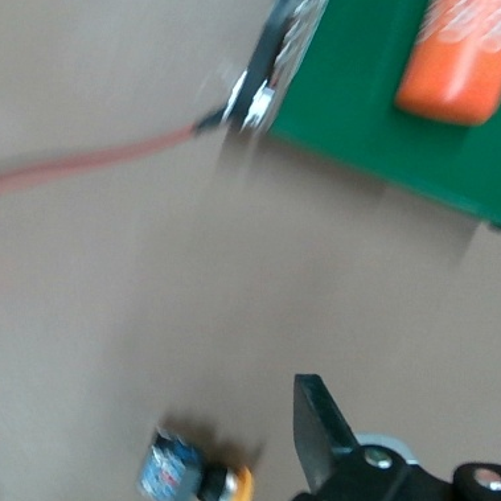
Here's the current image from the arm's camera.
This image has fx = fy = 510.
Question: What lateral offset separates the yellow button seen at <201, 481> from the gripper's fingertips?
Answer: 1.0 inches to the right

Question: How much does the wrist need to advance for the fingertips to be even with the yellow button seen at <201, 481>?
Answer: around 7.3 inches

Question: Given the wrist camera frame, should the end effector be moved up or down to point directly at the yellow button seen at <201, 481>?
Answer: down

